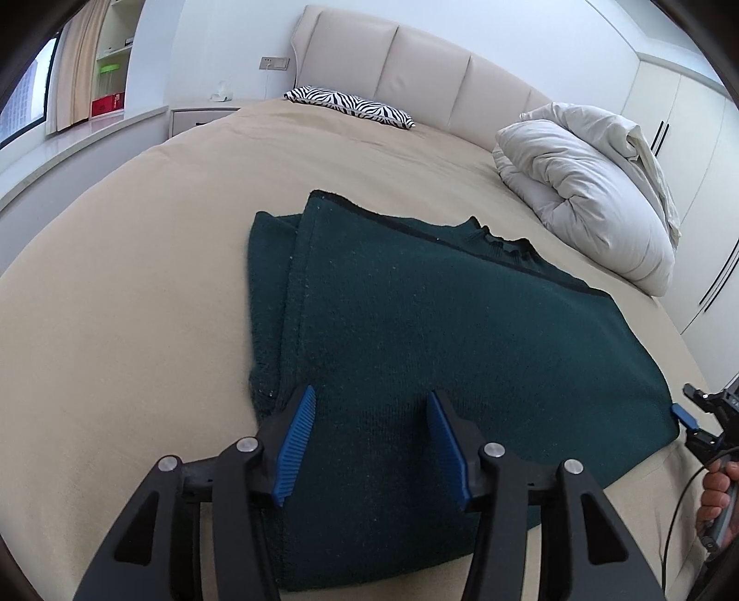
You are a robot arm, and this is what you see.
**Question:** Could you tell me how far apart point (551, 407) and the folded green sweater at (415, 333) really are? [m]
**Answer:** 0.100 m

**Question:** whats closer to the camera point (539, 186) or point (609, 340)
**Answer:** point (609, 340)

**Question:** How far is point (335, 162) from me, looking through this camera? [m]
**Answer:** 0.365 m

**Question:** Give me the range from the camera to the folded green sweater at (415, 333). [m]
**Answer:** 0.148 m

**Question:** Can you tell how far point (151, 340) is from the camera? [m]
**Answer:** 0.112 m

**Question:** How far is point (213, 166) from me, looking through this camera? [m]
**Answer:** 0.270 m

**Question:** If I'm looking through this camera, how far away is point (551, 407)? [m]
**Answer:** 0.143 m

**Question:** What is the direct line distance between point (151, 340) and point (609, 340)? [m]
**Answer:** 0.396 m

